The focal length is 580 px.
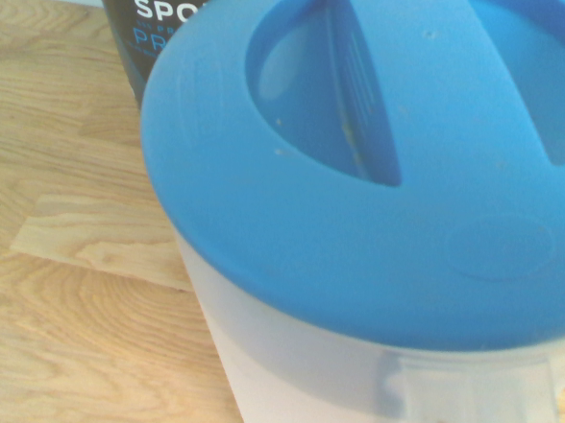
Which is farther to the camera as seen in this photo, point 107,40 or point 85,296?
point 107,40

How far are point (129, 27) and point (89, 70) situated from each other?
0.148 meters

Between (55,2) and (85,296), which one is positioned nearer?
(85,296)

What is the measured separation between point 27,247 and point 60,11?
227 mm

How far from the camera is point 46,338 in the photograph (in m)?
0.348

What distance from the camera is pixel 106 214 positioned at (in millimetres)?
393

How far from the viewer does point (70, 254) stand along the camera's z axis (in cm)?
37.7

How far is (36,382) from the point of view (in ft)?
1.098

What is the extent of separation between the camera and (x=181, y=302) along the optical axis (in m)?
0.359

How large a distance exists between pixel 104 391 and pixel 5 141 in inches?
8.07

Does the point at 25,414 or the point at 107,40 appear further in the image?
the point at 107,40

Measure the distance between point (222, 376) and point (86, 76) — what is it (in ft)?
0.864

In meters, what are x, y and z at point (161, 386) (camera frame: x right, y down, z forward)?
(-0.068, 0.099, 0.333)

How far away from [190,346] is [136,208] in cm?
10.5

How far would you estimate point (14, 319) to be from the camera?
35.4 centimetres

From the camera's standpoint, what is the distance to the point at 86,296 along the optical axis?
0.362 metres

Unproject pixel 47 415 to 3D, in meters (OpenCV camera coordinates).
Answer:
(-0.129, 0.112, 0.325)

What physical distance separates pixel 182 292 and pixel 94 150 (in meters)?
0.133

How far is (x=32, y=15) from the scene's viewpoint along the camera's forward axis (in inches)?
19.46

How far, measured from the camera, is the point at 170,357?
0.342 meters

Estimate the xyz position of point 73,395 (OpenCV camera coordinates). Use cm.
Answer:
(-11.7, 10.3, 33.1)
